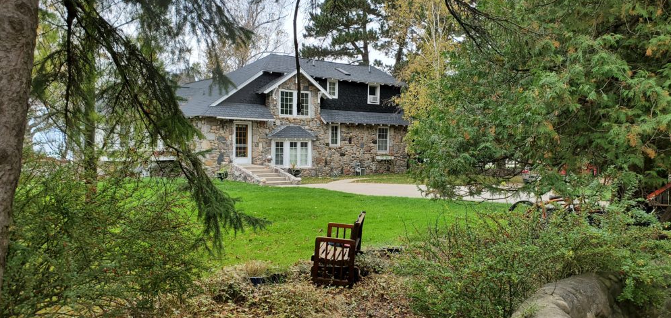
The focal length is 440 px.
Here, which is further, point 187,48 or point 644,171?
point 644,171

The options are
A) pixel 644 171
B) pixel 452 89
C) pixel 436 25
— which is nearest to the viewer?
pixel 644 171

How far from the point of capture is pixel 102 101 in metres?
4.44

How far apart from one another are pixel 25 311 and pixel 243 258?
3816 millimetres

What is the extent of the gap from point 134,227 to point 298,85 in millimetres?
1803

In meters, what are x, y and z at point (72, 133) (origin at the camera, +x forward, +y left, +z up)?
(3.98, 2.37, 0.23)

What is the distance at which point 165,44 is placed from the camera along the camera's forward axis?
169 inches

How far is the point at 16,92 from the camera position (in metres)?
2.04

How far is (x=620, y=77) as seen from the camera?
447 centimetres

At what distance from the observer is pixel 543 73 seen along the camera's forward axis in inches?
190

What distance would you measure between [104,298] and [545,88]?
14.7ft

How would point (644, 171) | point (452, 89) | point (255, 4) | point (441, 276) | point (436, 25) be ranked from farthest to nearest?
point (436, 25)
point (452, 89)
point (644, 171)
point (255, 4)
point (441, 276)

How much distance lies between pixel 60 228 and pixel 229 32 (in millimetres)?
2370

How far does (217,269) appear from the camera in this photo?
4.55 metres

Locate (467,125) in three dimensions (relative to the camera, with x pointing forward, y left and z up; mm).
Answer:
(6299, -1871, 478)

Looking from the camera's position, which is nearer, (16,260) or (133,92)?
(16,260)

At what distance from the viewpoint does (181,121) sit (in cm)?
462

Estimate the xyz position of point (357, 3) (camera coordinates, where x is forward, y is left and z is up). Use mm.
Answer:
(6533, -322, 2295)

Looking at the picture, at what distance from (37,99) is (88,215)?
1.65 metres

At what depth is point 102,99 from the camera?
4420 mm

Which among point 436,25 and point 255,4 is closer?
point 255,4

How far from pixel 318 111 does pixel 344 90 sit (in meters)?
2.59

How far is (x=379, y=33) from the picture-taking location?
2016 centimetres
